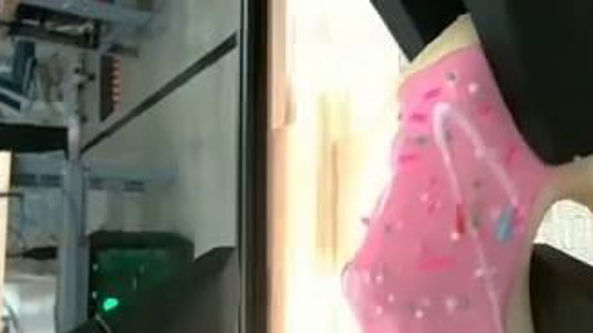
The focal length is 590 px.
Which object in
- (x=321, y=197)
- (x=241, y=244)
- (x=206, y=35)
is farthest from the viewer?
(x=206, y=35)

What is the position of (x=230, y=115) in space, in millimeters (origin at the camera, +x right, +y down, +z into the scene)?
(-289, -224, 2642)

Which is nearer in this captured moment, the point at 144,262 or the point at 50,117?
the point at 144,262

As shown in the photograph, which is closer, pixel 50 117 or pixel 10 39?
pixel 10 39

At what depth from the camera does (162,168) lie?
3.38 meters

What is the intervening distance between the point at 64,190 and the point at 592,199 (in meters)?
3.10

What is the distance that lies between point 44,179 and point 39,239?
12.01 inches

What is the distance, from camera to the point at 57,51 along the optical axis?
404.4 cm

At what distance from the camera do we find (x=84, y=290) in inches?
105.39

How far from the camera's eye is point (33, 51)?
399.3cm

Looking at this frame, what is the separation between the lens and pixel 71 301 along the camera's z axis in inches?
104.36

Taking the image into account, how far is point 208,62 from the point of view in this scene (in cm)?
288.6

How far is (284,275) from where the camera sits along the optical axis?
0.46m

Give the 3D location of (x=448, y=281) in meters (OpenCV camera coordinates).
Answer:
(0.022, 0.017, 0.084)

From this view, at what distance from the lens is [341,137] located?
399 mm

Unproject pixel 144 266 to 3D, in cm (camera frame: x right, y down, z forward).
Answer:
(-70.3, 46.8, 278.7)

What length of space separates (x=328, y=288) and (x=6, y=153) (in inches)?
106.41

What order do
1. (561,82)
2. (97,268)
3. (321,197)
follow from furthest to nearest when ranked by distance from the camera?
(97,268) > (321,197) > (561,82)

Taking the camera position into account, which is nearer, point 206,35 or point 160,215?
point 206,35

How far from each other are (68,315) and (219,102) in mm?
1159

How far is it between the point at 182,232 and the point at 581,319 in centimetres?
307.5

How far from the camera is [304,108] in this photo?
0.44 meters

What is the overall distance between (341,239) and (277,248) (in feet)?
0.29
